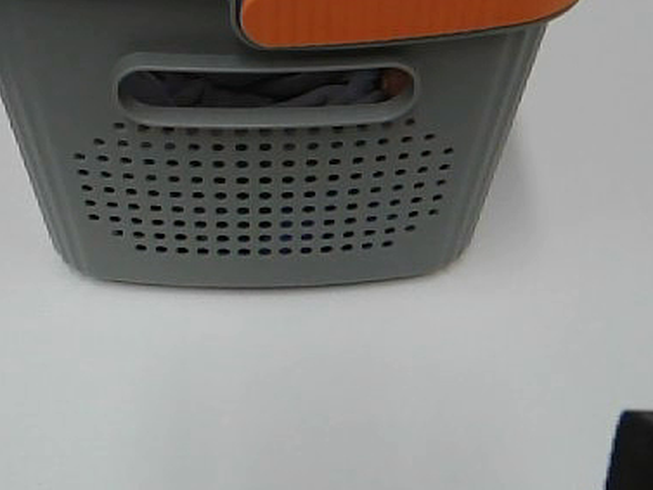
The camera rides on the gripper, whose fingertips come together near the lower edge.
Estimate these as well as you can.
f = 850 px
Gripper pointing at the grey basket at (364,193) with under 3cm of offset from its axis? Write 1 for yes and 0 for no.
0
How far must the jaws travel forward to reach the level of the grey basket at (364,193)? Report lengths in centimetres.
27.1cm.
